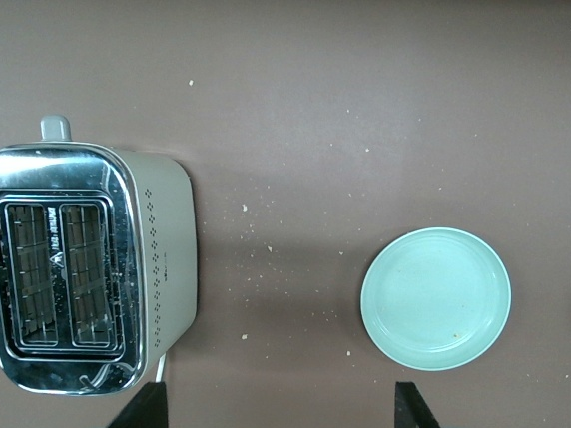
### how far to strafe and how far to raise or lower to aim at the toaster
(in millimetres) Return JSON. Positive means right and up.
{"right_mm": -204, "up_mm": 51}

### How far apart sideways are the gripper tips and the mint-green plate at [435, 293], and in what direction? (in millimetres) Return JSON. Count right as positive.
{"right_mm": 187}

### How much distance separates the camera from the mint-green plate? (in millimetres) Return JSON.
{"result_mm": 530}

